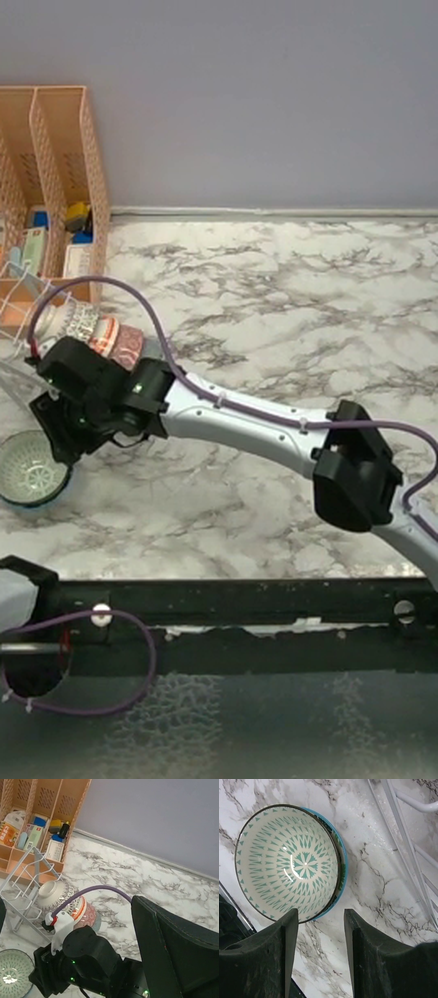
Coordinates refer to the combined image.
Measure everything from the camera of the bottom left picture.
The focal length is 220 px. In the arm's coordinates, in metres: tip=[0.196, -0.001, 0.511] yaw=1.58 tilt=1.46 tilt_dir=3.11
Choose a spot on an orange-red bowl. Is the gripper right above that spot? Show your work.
Orange-red bowl: at (85, 914)
Spot straight below the gripper: (17, 982)
Error right in the image ≈ 0.132 m
Error up in the image ≈ 0.139 m
Image right, in the arm's axes = (cos(yaw), sin(yaw)) = (cos(1.58), sin(1.58)) = (-0.009, 1.000)
Image up, in the arm's axes = (-sin(yaw), cos(yaw)) = (-1.000, -0.009)
Move = error right · image right + error up · image up = 0.132 · (-0.009, 1.000) + 0.139 · (-1.000, -0.009) = (-0.140, 0.131) m
New position = tip + move = (0.196, -0.001) + (-0.140, 0.131) = (0.056, 0.130) m
Distance to move = √((-0.140)² + 0.131²) = 0.192 m
Lined up (within 0.02 m)? 0.192 ≥ 0.02, so no
